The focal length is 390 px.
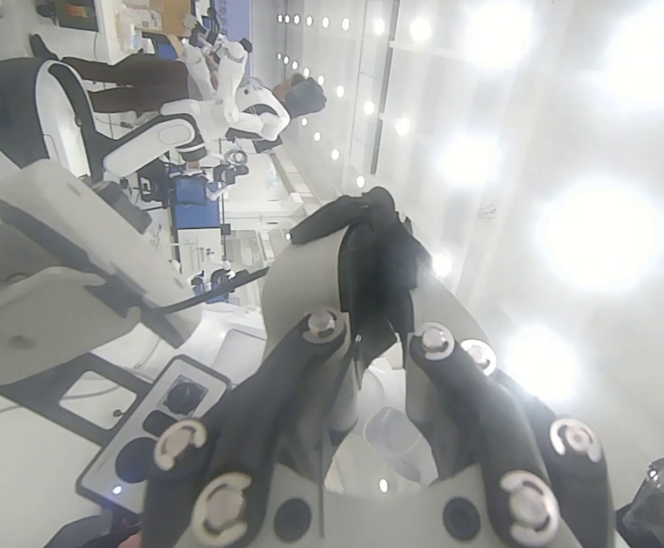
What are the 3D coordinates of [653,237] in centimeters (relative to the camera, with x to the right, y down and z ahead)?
(321.5, -36.7, 344.4)

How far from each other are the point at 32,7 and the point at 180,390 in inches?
124.89

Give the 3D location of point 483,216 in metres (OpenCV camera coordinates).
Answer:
(2.072, -0.795, 4.968)

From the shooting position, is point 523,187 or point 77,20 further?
point 523,187

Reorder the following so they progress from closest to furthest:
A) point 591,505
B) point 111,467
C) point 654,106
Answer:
point 591,505, point 111,467, point 654,106

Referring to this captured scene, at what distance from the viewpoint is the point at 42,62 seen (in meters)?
1.887

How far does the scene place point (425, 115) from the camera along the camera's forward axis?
18.284 feet

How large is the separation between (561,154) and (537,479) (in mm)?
4965

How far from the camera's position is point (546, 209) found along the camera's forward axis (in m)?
4.262

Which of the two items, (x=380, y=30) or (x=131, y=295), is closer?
(x=131, y=295)

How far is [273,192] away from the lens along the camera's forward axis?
752.0 centimetres

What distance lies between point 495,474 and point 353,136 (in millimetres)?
7368

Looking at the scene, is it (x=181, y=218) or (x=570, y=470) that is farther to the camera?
(x=181, y=218)

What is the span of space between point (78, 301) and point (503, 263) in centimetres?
524.6

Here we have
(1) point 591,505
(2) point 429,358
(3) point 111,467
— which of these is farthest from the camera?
(3) point 111,467

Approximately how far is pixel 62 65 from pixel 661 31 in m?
4.795

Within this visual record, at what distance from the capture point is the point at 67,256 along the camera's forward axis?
0.099m

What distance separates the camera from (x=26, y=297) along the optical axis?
10.5cm

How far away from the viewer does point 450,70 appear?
16.837 feet

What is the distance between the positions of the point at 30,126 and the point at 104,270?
218.6cm

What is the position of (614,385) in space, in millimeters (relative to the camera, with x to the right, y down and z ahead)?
(3052, 1181, 3917)

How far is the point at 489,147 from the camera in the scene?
475.0cm

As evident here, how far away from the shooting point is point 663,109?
3225 millimetres
